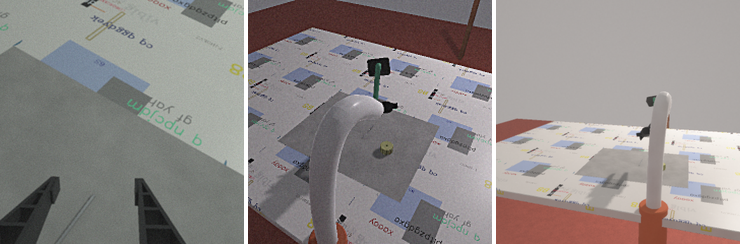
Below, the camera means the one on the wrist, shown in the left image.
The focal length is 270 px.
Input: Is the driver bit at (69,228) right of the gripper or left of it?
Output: left
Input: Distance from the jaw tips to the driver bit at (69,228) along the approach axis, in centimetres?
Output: 6.3
